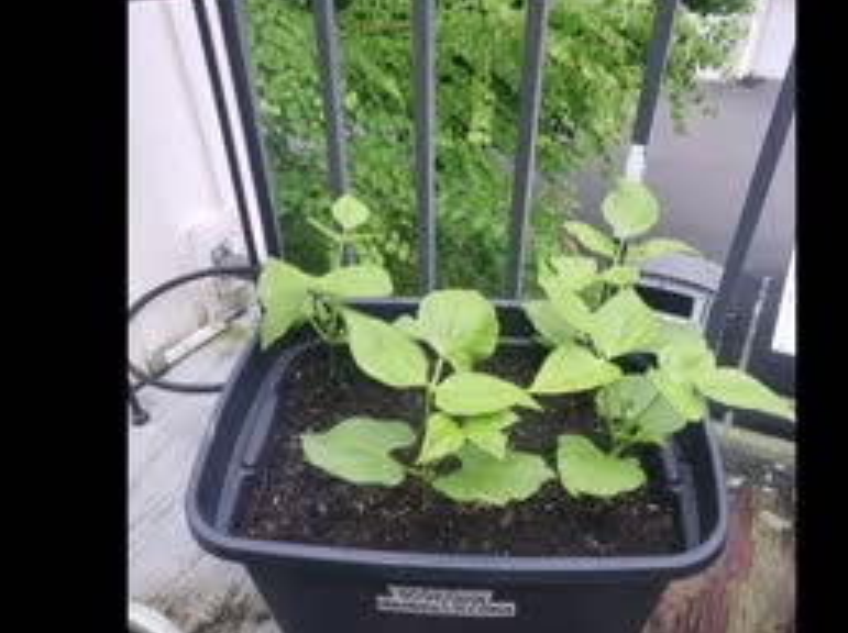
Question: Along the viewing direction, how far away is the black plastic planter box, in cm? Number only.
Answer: 91.2

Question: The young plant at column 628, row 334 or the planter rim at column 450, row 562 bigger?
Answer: planter rim

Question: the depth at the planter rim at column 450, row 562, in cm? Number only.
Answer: 87.9

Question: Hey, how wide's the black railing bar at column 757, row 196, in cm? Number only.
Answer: 1.8

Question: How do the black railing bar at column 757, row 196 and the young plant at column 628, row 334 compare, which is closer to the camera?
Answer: young plant

